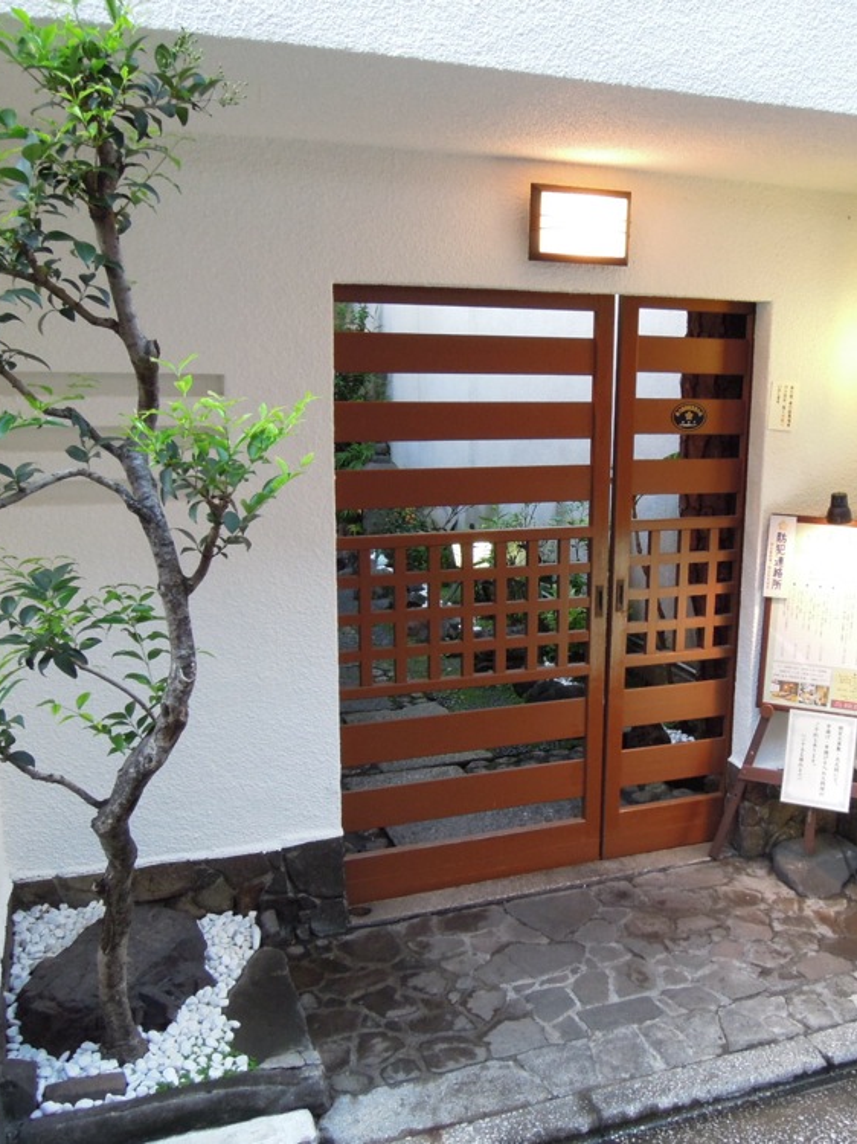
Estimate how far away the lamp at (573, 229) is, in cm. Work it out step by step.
Endpoints: (528, 224), (629, 224)
True span ≈ 27.9 cm
Span in pixels = 629 - 528 = 101 px
Focal length ≈ 1060 px
Depth = focal length · true span / span in pixels = 1060 · 27.9 / 101 = 292.8 cm
